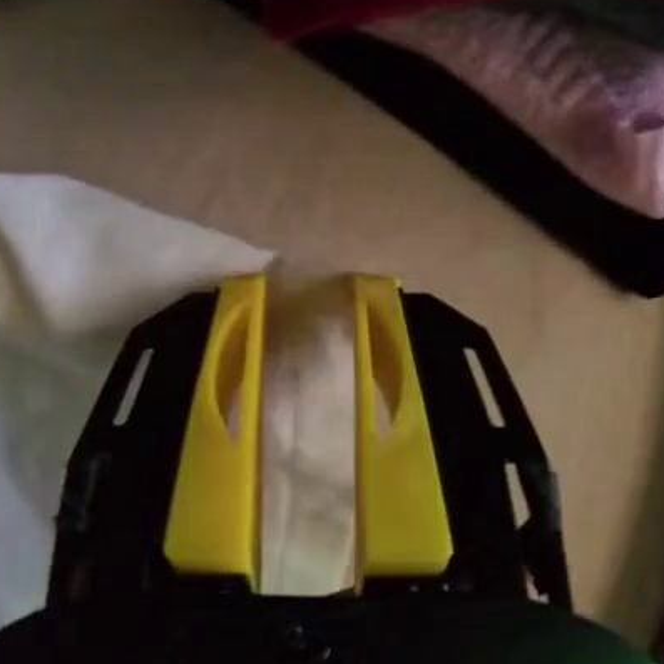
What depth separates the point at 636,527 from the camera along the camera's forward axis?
19.1 centimetres

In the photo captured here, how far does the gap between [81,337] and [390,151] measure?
15.2 cm

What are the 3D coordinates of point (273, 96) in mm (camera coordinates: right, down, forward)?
(-25, -101, 187)

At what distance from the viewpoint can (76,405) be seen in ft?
0.596

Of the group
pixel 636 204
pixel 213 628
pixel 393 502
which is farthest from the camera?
pixel 636 204

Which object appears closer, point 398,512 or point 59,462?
point 398,512

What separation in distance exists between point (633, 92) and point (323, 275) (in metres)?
0.143

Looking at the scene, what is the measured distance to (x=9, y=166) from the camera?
0.180m

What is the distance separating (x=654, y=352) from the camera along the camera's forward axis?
0.192 metres

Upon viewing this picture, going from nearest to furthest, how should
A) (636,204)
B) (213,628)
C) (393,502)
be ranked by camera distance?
(213,628) → (393,502) → (636,204)

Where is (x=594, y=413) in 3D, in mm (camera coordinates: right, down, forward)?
(115, 37, 190)

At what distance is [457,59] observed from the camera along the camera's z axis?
0.161 m

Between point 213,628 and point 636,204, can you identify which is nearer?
point 213,628

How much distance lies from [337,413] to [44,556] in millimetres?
150

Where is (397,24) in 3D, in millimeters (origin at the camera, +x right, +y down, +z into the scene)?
(28, -121, 162)

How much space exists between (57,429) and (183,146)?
0.134 metres

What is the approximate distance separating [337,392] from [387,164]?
95 mm

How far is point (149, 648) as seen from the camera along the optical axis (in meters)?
0.046

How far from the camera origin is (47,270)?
174 millimetres

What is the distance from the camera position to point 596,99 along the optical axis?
0.151 m

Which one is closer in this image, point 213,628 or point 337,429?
point 213,628

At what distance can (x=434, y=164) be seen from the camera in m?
0.190

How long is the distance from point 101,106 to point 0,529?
203 millimetres
